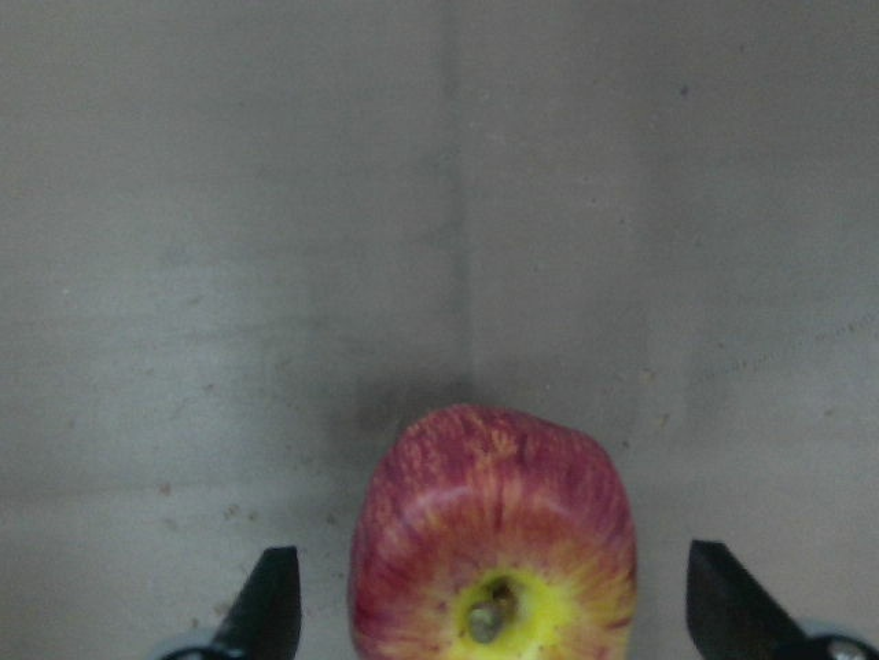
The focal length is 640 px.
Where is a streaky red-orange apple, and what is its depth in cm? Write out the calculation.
Pixel: (496, 550)
Edge pixels: (356, 532), (635, 532)
Size in the image = 635 − 356 = 279 px
Actual size ≈ 5.6 cm
Distance from the camera = focal length × actual size / size in the image = 640 × 5.6 / 279 = 12.8 cm
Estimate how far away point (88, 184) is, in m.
0.164
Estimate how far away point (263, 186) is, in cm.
16.5
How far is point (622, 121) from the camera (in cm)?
16.7
